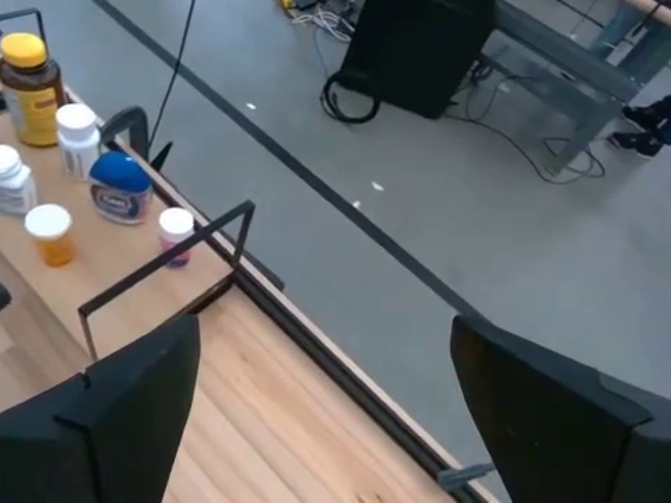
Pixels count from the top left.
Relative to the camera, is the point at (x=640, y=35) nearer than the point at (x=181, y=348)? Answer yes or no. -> no
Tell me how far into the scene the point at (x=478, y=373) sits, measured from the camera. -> about 9.8 cm
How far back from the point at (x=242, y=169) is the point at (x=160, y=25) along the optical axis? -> about 41.3 cm
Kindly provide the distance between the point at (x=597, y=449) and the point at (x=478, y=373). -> about 3.1 cm
